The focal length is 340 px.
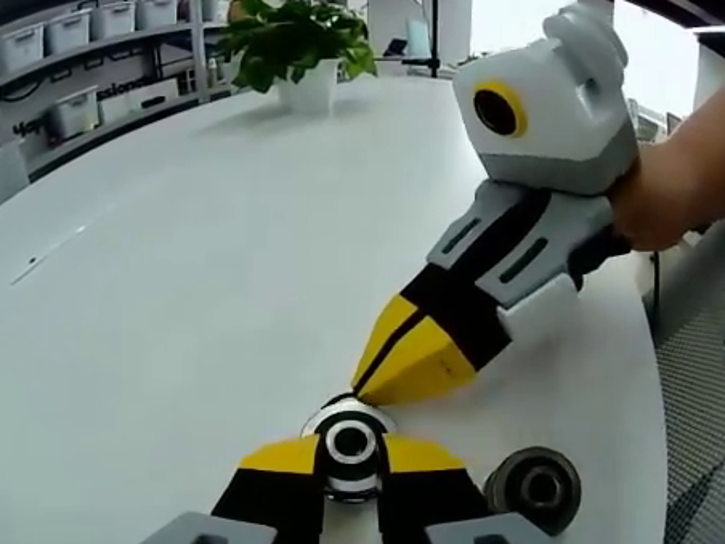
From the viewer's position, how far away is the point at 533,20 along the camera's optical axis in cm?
354.5

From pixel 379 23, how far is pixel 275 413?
587.4 cm

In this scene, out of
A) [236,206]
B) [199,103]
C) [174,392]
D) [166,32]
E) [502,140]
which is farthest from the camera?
[199,103]

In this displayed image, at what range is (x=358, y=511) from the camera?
114mm

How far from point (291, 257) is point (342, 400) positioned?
0.139m

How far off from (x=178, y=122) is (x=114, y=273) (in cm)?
75.0

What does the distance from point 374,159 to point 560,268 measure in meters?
0.360

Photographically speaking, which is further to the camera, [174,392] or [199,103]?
[199,103]

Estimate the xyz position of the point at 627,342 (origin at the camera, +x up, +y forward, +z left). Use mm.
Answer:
(-47, 179, -184)

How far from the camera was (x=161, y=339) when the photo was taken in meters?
0.185

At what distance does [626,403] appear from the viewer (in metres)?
0.143

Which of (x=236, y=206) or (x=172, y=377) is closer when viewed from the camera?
(x=172, y=377)

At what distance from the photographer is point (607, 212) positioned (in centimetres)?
10.4

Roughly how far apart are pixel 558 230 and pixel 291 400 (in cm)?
14.3

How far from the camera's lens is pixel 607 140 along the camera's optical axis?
0.298 feet

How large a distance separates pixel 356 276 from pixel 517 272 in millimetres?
130

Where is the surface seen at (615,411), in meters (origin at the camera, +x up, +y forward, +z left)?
(-0.077, 0.140, -0.142)

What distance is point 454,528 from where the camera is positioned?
0.175 ft

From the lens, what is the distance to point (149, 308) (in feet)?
0.677

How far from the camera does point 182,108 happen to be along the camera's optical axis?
7.162ft

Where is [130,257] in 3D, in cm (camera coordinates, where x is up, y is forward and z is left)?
(1.5, 25.8, 21.1)

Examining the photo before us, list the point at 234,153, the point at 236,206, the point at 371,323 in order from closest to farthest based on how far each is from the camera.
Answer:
the point at 371,323 → the point at 236,206 → the point at 234,153

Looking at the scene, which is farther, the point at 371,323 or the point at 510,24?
the point at 510,24
